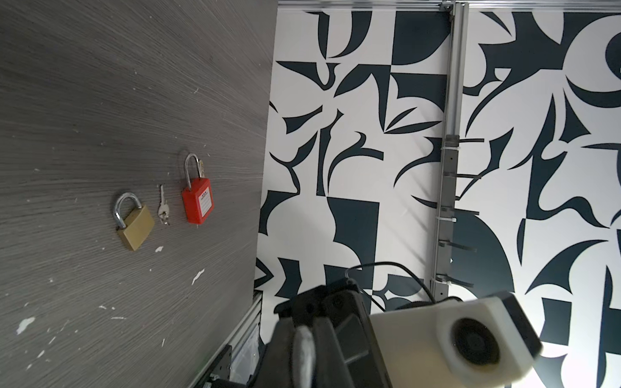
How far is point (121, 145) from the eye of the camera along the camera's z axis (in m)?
0.253

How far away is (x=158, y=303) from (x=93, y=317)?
92 mm

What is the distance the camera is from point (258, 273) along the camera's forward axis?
0.778 metres

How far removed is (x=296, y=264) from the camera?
763mm

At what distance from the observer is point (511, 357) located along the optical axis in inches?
5.29

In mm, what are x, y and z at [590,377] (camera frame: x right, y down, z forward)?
(627, 384, 688)

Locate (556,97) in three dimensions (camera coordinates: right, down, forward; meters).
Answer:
(0.570, -0.212, 0.669)

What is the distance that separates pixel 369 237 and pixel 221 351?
1.342 feet

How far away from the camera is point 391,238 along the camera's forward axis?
2.395ft

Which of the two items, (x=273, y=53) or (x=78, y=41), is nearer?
(x=78, y=41)

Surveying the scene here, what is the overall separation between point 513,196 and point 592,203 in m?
0.163

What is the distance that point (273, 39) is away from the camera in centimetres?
66.0

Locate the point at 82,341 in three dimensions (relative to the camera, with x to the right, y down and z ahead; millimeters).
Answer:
(-191, 114, 238)

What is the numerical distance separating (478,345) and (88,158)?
286 mm

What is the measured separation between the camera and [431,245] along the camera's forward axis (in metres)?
0.719

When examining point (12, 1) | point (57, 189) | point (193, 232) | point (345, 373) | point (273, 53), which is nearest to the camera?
point (345, 373)

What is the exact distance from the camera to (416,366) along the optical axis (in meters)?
0.168

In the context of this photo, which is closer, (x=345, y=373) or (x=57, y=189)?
(x=345, y=373)

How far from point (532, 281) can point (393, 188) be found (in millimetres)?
369

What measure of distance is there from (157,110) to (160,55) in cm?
5.5

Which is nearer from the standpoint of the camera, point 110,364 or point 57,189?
point 57,189

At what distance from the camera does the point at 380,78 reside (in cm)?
71.6

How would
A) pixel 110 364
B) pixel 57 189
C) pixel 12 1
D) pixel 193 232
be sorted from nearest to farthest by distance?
pixel 12 1 < pixel 57 189 < pixel 110 364 < pixel 193 232
